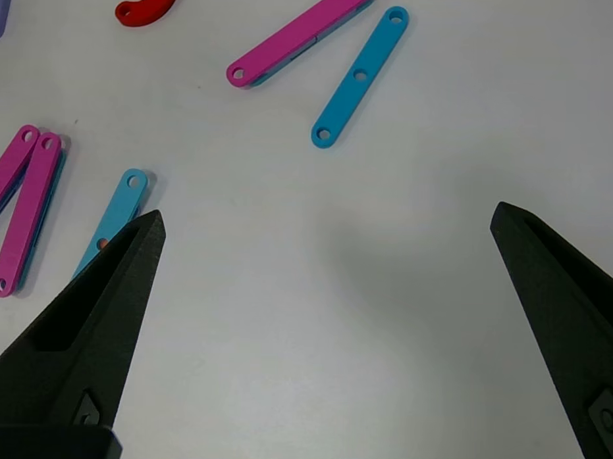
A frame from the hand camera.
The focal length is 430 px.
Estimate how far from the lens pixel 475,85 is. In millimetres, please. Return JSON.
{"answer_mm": 300}
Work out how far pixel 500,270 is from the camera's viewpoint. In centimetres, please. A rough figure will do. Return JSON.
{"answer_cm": 27}
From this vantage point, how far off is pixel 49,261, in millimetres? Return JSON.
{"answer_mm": 317}
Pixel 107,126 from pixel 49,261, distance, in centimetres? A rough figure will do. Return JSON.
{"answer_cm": 11}
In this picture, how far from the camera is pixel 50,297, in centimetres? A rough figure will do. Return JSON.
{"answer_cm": 31}
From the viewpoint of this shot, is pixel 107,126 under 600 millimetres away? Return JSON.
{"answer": true}
